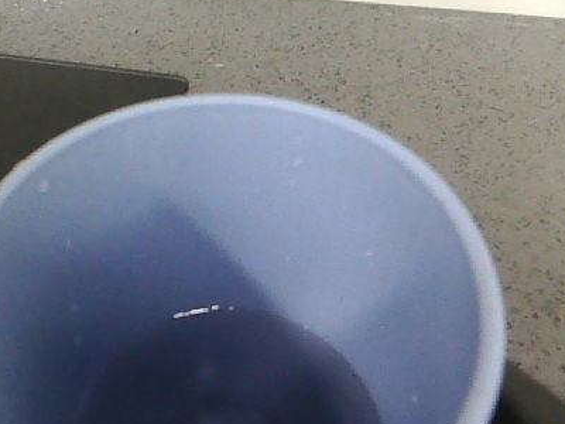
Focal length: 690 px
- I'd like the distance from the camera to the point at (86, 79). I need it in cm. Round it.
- around 32 cm
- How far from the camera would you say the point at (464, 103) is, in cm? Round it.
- around 32 cm
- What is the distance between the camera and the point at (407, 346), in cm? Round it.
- around 11 cm
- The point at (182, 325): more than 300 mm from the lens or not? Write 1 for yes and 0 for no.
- 0
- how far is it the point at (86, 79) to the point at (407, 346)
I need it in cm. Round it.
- around 25 cm
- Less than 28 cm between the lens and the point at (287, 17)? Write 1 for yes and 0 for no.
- 0
